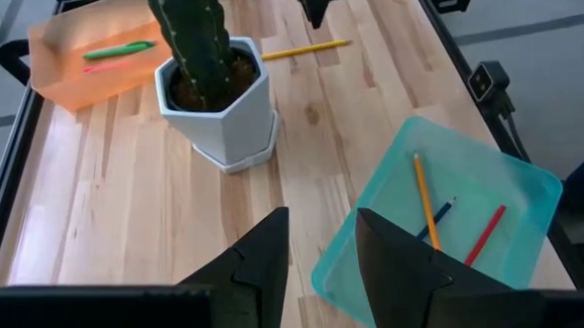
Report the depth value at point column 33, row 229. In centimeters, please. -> Around 46.6 cm.
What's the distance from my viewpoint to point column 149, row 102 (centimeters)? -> Around 56.2 cm.
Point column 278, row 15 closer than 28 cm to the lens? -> No.
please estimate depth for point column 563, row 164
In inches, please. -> Around 52.4 in.
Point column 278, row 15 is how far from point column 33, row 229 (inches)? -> Around 21.6 in.
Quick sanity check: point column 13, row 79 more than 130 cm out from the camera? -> Yes.
